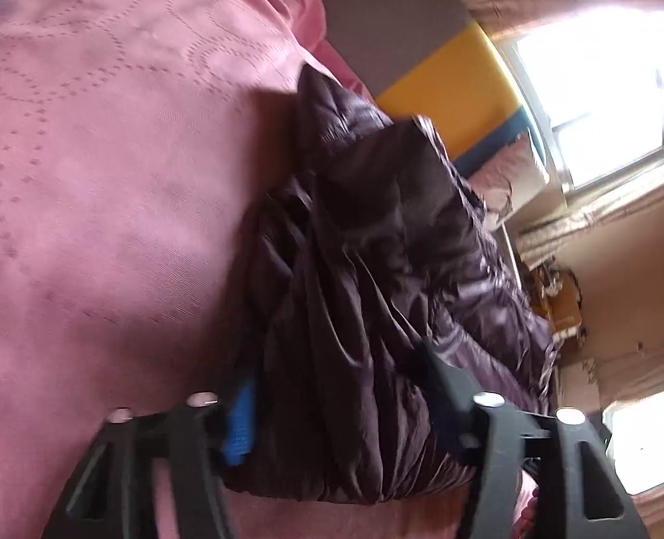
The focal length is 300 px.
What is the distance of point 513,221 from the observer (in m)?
1.639

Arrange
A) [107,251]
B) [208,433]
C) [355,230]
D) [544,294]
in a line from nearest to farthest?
[208,433] → [107,251] → [355,230] → [544,294]

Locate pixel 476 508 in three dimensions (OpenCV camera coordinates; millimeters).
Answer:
(28, 47, 38)

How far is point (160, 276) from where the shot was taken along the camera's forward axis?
111 millimetres

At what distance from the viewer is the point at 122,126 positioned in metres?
0.113

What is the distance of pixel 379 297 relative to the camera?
0.123m

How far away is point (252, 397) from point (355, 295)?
57 millimetres

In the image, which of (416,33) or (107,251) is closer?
(107,251)

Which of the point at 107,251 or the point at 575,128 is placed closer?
the point at 107,251

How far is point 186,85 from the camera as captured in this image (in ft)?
0.492

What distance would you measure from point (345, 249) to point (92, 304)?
4.33 inches

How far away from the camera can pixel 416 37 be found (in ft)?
2.265

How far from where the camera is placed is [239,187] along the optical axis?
0.159 meters

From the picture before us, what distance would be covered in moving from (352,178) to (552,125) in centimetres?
174.1

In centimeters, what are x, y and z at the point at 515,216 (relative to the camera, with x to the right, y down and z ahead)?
(116.7, -34.5, 160.5)

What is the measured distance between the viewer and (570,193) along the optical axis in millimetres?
1474

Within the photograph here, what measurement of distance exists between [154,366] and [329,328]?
2.82 inches

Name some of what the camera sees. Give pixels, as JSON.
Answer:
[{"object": "pink bedspread", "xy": [82, 165]}, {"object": "purple padded jacket", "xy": [384, 295]}]
